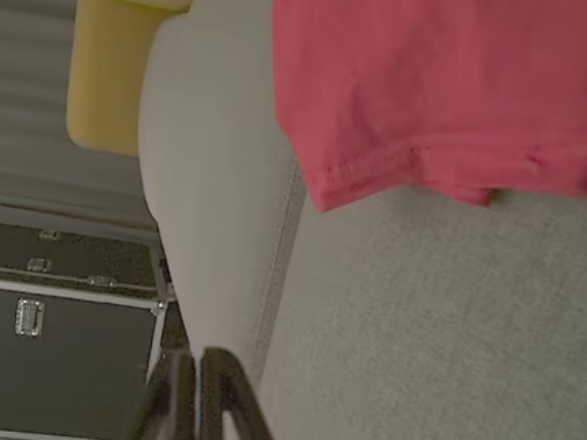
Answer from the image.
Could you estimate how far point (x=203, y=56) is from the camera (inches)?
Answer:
Around 42.2 in.
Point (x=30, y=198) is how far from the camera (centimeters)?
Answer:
Around 357.8 cm.
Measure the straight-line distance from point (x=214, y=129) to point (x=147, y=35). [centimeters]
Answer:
Around 200.9 cm.
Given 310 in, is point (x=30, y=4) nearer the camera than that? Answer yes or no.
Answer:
Yes.
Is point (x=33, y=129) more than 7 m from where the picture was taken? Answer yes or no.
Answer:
No.
